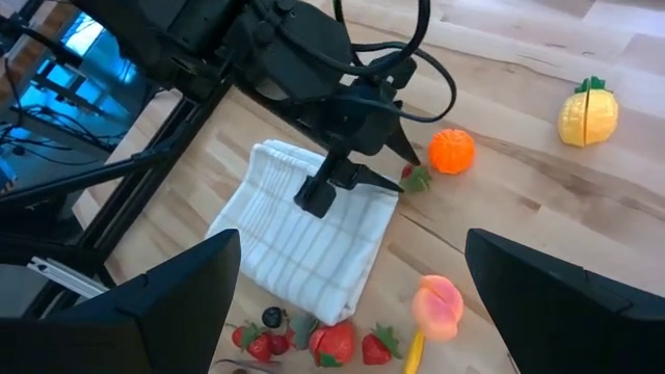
how far is the peach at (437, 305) from the camera along each axis (x forward, y left, z up)? give three numbers in millimeters.
[323, -103, -116]

